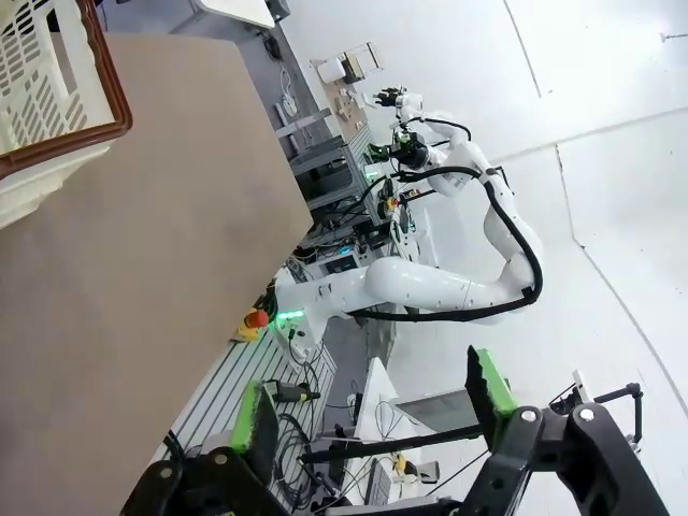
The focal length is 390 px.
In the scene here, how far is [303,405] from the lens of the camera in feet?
3.595

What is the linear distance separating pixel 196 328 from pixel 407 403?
79.0 cm

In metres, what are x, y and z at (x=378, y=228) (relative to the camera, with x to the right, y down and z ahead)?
(0.207, -0.372, 2.937)

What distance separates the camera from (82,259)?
0.407 metres

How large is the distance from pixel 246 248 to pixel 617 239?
435.7cm

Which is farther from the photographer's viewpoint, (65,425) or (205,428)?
(205,428)

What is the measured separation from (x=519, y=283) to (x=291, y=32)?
183.70 inches

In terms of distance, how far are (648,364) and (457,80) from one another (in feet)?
11.398

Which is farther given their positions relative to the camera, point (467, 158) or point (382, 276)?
point (467, 158)

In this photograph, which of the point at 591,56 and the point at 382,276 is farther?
the point at 591,56

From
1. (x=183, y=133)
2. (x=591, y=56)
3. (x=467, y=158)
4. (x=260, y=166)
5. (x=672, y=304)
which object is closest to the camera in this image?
(x=183, y=133)

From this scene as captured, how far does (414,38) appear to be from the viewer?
12.516ft

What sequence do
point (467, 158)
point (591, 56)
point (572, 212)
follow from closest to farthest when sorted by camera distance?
point (467, 158), point (591, 56), point (572, 212)

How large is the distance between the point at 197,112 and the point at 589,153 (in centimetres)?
442.9

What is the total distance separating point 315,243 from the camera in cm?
332.5

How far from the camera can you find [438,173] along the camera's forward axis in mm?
1113

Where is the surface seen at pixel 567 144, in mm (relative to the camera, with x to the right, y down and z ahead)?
(2456, -1513, 3793)

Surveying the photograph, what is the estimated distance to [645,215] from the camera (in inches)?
147.16

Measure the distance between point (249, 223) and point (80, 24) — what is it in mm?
598

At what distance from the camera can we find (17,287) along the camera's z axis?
31.1cm

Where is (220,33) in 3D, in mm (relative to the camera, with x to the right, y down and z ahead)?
(-1117, -2078, 2741)

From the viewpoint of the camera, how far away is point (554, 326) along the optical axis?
316.4cm

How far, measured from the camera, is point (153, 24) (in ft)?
6.678
